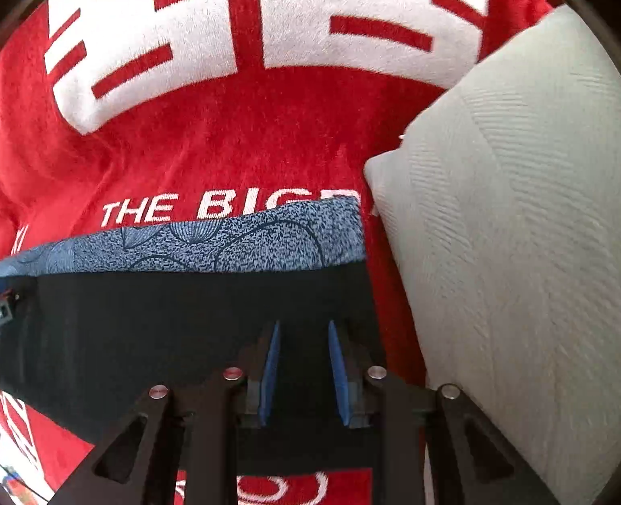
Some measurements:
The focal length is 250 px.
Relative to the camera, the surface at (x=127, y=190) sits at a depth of 0.19 metres.
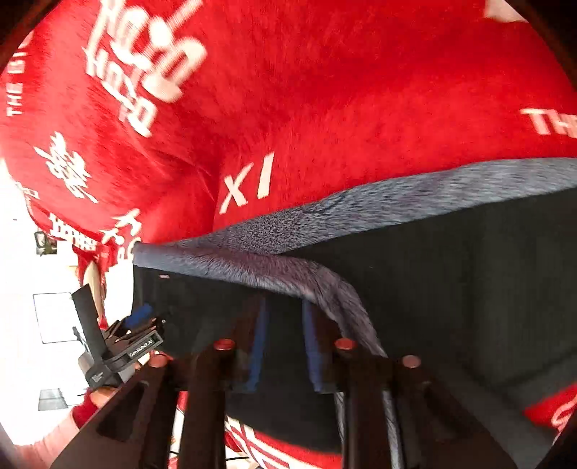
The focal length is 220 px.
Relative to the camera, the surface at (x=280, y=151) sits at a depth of 0.21 metres.
